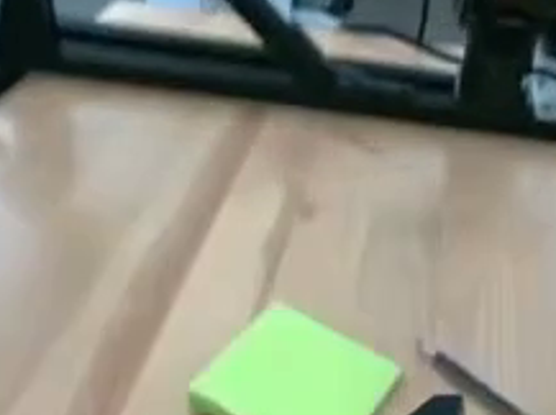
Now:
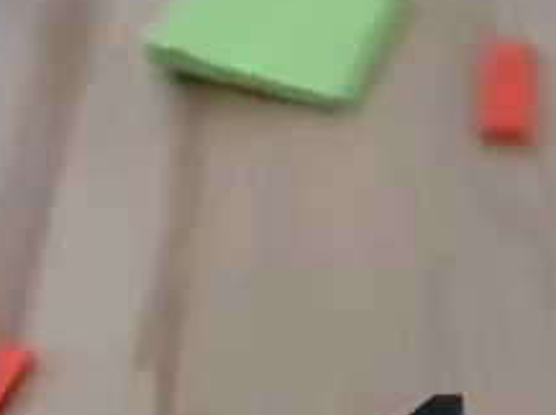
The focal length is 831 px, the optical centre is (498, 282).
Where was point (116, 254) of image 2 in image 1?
out of view
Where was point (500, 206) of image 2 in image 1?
out of view
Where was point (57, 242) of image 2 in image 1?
out of view
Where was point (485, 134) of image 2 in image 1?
out of view
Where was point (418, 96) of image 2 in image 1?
out of view
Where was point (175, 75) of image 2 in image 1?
out of view
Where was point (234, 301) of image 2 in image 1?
out of view
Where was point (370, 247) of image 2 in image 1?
out of view
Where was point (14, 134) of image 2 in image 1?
out of view
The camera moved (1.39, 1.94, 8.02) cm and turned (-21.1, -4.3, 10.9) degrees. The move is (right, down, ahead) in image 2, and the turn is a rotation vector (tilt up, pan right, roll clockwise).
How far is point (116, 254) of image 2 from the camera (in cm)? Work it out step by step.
Same point in image 1: out of view, so can't triangulate
Estimated depth ≈ 26.4 cm
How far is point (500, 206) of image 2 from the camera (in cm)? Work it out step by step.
Same point in image 1: out of view, so can't triangulate
Estimated depth ≈ 27.1 cm
